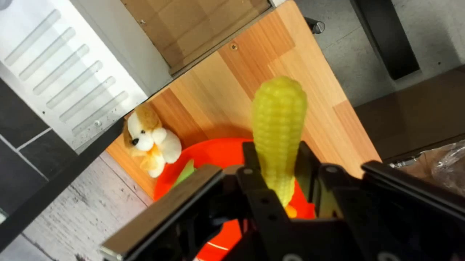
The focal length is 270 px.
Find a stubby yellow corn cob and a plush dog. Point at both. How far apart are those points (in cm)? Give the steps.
Stubby yellow corn cob: pixel (279, 115), depth ≈ 13.9 cm
Plush dog: pixel (145, 140), depth ≈ 25.3 cm
Difference across the image ≈ 10.9 cm
Depth difference = 25.3 - 13.9 = 11.4 cm
Distance = sqrt(difference across the image^2 + depth difference^2) = sqrt(10.9^2 + 11.4^2) = 15.8 cm
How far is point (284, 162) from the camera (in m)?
0.154
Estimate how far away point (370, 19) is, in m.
0.729
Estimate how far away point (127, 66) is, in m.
0.267
